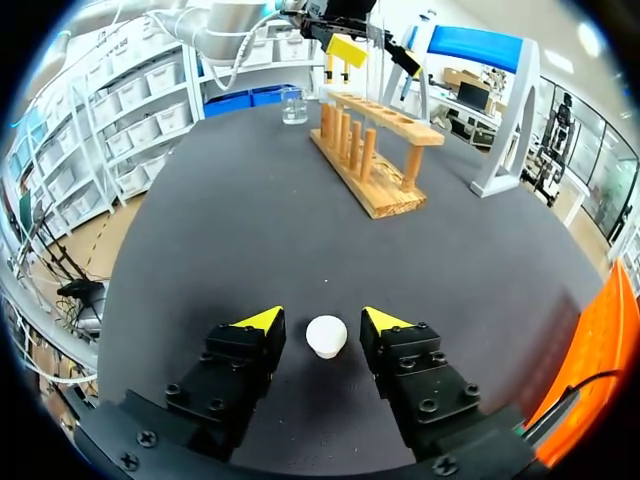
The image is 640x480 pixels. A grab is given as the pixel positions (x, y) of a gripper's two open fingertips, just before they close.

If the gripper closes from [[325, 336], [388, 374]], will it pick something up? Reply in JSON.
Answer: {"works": false, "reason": "finger_hits_object"}

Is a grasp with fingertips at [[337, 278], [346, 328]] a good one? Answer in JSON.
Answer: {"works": false, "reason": "finger_hits_object"}

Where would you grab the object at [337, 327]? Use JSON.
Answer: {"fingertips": [[292, 340], [361, 342]]}

